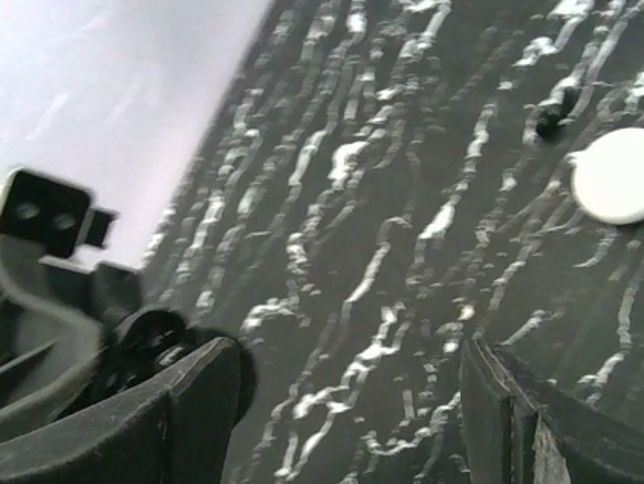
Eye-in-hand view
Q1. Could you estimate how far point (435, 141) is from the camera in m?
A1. That's 0.419 m.

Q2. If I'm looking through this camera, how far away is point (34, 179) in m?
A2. I'd say 0.323 m.

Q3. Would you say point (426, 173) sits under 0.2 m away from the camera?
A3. No.

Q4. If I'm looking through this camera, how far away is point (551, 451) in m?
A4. About 0.075 m.

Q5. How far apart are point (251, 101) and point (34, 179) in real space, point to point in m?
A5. 0.344 m or so.

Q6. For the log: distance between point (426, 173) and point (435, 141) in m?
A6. Just about 0.024 m.

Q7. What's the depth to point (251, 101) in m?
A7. About 0.640 m.

